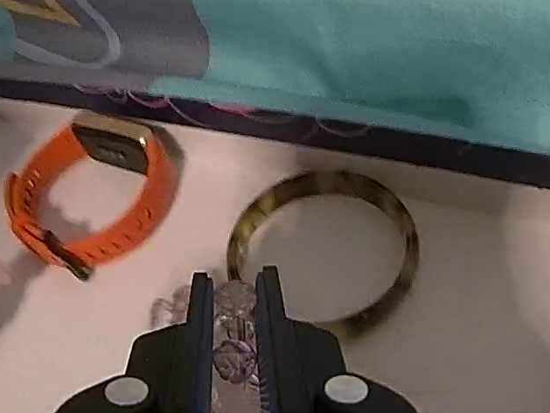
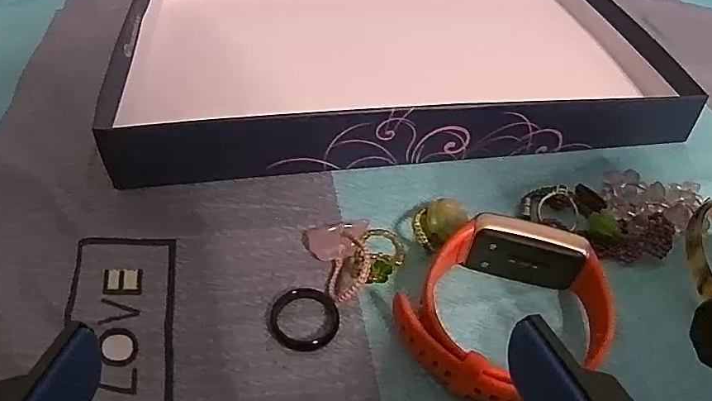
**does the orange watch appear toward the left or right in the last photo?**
Right

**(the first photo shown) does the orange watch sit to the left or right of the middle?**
Left

